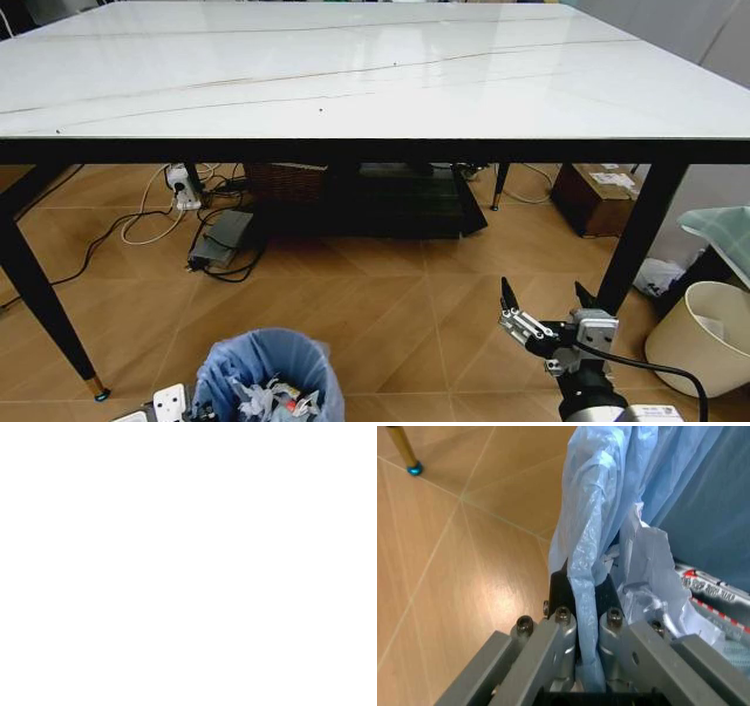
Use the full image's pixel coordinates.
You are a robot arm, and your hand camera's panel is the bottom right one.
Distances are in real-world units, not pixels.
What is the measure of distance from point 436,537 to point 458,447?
0.192 meters

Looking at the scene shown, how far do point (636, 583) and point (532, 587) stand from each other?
1.014ft

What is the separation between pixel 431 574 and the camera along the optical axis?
40.6 cm

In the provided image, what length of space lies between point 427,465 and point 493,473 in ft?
0.522

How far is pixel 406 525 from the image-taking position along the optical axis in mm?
423

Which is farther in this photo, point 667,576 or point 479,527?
point 479,527

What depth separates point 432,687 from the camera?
359 millimetres

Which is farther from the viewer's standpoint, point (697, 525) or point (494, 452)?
point (494, 452)

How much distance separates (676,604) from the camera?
0.408ft

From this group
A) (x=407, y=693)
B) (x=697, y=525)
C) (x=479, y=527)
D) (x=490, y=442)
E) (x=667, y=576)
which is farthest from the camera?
(x=490, y=442)

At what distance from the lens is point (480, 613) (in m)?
0.400

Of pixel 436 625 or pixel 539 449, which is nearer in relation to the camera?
pixel 436 625

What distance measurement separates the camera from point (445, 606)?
394 millimetres

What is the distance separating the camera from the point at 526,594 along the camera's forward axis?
16.53 inches

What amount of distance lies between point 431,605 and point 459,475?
0.244m

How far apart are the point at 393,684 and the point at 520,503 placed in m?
0.371

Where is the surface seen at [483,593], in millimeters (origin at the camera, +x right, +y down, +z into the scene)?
(-173, 43, 410)

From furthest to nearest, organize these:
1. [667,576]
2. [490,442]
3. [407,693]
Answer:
[490,442], [407,693], [667,576]

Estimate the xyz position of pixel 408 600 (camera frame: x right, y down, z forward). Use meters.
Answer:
(-0.320, 0.052, 0.388)

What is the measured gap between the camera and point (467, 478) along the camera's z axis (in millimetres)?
468

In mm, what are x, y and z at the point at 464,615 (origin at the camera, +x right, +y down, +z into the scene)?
(-206, 76, 395)

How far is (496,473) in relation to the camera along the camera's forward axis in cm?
48.1

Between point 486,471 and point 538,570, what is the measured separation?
23.6 centimetres
